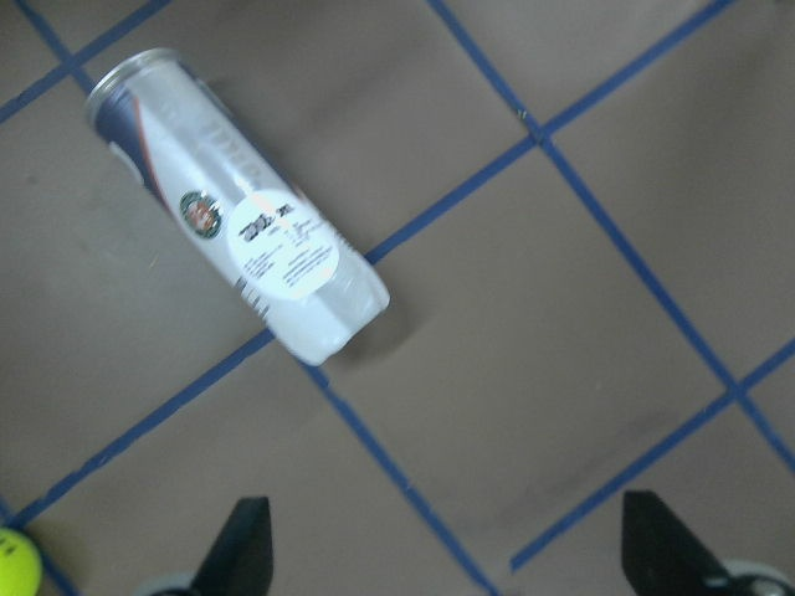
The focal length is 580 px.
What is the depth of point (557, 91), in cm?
42.5
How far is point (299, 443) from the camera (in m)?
0.411
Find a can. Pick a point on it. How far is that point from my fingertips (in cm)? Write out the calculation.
Where the fingertips would meet: pixel (442, 507), depth ≈ 16.0 cm
Can: pixel (237, 211), depth ≈ 33.9 cm
Ahead = object depth − fingertip depth = 33.9 − 16.0 = 17.9 cm
Right of the fingertips ≈ -10.7 cm
Down from the fingertips ≈ -11.0 cm
Straight-line distance = √(ahead² + right² + down²) = √(17.9² + (-10.7)² + (-11.0)²) = 23.6 cm
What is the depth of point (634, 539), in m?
0.139
